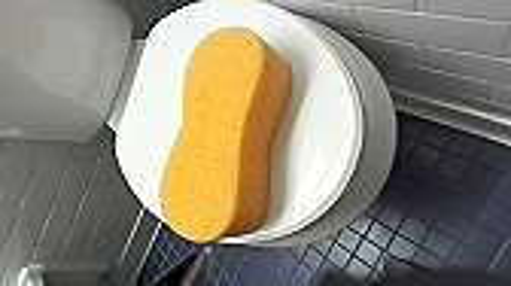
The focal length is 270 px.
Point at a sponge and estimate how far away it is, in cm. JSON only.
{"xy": [214, 177], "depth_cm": 27.3}
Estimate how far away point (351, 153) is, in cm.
25.6
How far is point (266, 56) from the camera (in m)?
0.27
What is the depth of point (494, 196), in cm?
51.7
